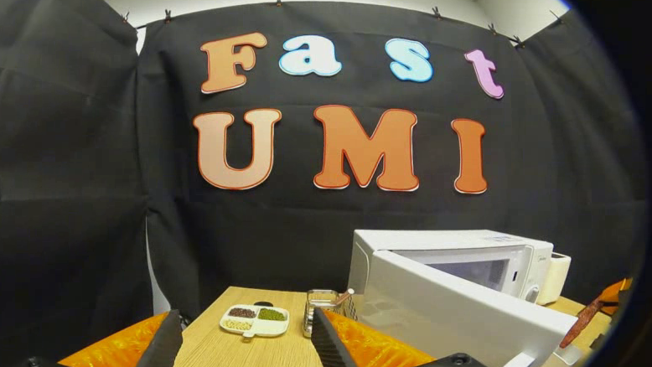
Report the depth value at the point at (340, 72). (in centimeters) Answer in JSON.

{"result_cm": 92.9}

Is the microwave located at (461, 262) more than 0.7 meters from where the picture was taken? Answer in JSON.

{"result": false}

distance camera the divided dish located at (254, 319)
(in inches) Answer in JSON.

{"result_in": 22.0}

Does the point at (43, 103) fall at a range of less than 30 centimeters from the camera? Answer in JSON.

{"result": false}

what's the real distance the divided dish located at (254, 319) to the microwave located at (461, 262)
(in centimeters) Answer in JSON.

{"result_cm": 48.9}

